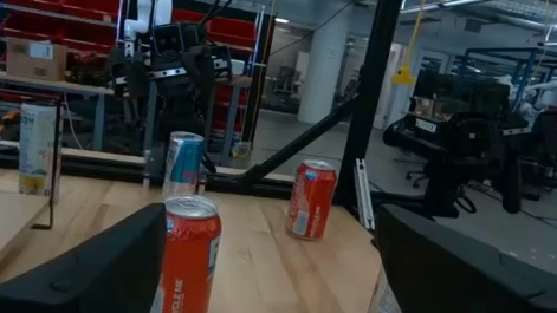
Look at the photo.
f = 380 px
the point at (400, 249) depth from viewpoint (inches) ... 3.8
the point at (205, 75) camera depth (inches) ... 21.8
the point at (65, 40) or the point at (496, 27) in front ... point at (65, 40)
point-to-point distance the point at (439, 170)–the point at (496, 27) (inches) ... 195.2
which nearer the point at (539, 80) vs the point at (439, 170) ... point at (439, 170)
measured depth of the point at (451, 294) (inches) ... 3.1
